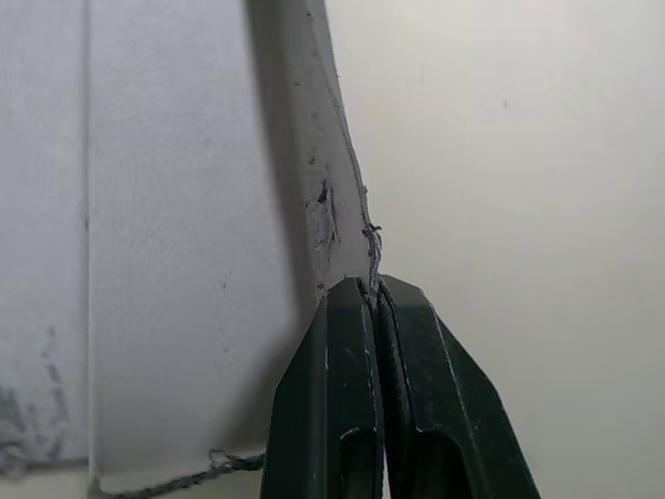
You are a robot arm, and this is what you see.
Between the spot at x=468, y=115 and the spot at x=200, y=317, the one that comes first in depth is the spot at x=200, y=317.
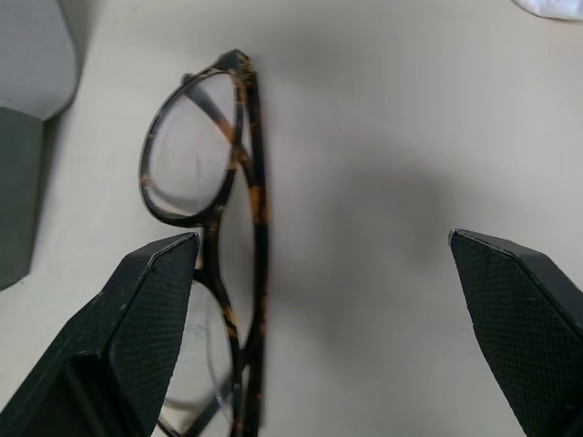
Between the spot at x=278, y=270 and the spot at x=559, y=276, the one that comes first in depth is the spot at x=559, y=276.
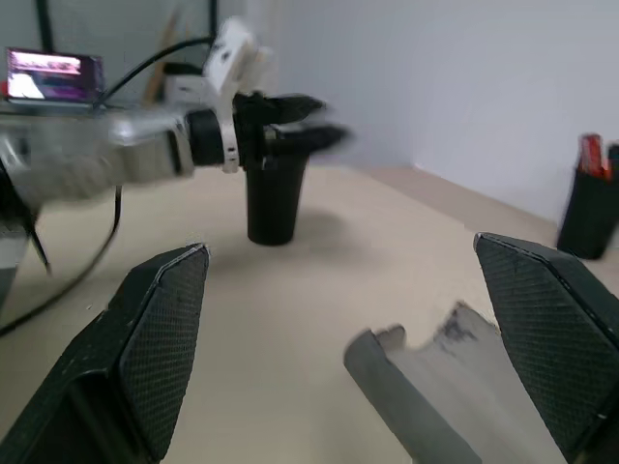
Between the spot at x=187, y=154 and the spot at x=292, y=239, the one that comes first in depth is the spot at x=187, y=154.
